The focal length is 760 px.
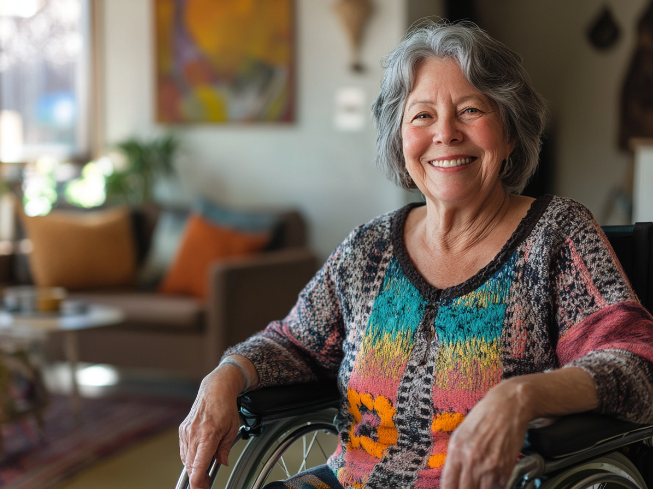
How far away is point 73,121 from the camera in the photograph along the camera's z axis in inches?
198

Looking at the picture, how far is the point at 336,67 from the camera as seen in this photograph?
4.40 metres

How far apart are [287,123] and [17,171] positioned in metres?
1.70

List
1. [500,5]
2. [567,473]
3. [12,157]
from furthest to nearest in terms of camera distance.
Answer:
[500,5] → [12,157] → [567,473]

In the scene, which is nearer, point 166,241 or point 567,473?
point 567,473

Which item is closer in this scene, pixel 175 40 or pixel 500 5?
pixel 175 40

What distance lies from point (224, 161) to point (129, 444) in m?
2.32

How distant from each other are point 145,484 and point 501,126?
5.79ft

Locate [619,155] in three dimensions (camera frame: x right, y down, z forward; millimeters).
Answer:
(2155, -656, 5610)

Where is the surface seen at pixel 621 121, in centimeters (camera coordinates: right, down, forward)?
(215, -90, 558)

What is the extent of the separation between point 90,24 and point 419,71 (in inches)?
162

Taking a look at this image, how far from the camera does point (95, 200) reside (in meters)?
5.04

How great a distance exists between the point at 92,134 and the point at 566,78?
355 cm

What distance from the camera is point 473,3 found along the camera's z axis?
5.29 metres

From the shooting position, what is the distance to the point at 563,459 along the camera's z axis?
102 centimetres

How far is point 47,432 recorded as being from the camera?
117 inches

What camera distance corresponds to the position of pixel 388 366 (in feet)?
4.17

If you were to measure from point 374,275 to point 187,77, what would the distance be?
3.67 metres

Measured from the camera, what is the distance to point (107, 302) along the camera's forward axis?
360 cm

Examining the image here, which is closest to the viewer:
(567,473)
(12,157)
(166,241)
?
(567,473)

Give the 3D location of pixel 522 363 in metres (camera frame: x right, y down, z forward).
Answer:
(0.31, 0.19, 1.19)

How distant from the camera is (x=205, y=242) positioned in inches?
148

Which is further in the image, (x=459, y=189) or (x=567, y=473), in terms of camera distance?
(x=459, y=189)
